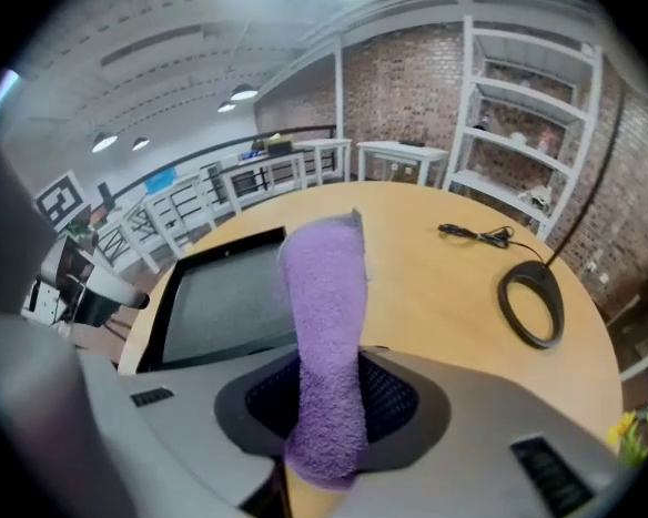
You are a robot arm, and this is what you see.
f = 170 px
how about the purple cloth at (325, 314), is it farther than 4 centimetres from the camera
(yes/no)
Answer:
yes
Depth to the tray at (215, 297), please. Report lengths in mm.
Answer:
~215 millimetres
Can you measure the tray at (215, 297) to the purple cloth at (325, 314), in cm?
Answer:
~20.3 centimetres
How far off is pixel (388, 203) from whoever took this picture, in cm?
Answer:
~41.1 centimetres
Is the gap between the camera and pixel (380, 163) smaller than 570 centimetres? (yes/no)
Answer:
yes
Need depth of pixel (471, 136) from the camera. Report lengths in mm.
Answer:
~1152 millimetres
